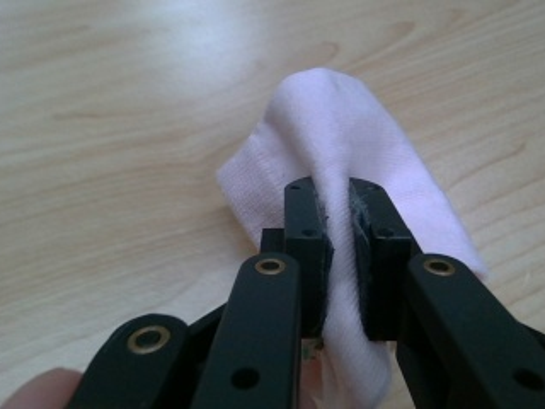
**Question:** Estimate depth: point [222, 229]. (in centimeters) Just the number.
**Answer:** 14.2

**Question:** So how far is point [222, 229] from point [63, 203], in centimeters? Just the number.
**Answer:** 6.2

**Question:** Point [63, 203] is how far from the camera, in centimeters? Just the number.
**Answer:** 14.6

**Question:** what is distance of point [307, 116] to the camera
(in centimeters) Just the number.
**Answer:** 10.1

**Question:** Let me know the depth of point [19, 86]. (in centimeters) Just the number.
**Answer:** 17.6

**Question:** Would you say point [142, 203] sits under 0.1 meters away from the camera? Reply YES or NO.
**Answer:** NO

